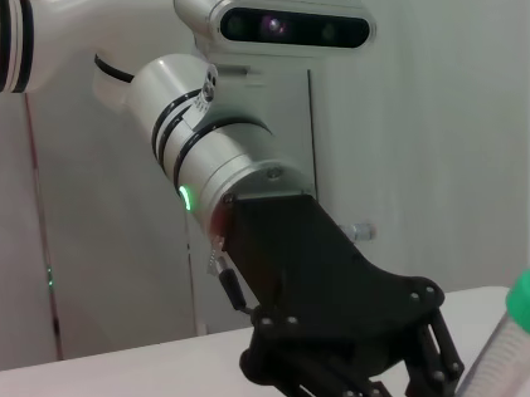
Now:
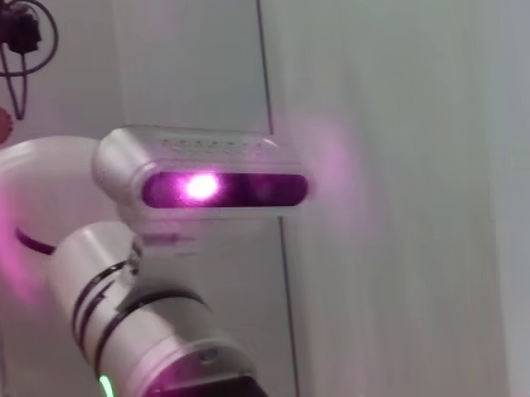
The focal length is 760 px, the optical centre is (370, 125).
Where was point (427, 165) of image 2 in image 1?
[460, 57]
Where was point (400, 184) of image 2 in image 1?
[432, 75]
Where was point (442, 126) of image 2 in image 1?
[478, 18]
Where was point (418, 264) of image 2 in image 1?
[446, 153]
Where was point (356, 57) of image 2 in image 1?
out of view
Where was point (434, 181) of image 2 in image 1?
[467, 73]
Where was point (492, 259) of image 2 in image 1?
[519, 149]
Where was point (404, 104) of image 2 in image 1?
out of view
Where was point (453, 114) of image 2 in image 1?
[490, 6]
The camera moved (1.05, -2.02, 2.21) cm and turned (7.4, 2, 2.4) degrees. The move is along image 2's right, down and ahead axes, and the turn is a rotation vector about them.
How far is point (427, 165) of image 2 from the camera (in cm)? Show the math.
In image 1: (460, 57)
Lens distortion: small
Corrected for the turn = (460, 57) rotated by (-7.4, -2, -2.4) degrees = (432, 152)
Parallax in y = 152 − 165 = -13 px
Pixels from centre = 152 − 125 = 27 px
Depth = (focal length × move down − pixels from centre × move ahead) / parallax = (760 × (-2.02) − 27 × 2.21) / (-13) = (-1535.2 − 59.67) / (-13) = -1594.87 / (-13) = 122.7 cm
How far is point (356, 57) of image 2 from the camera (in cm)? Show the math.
In image 1: out of view, so can't triangulate
Depth by eye ≈ 144.8 cm
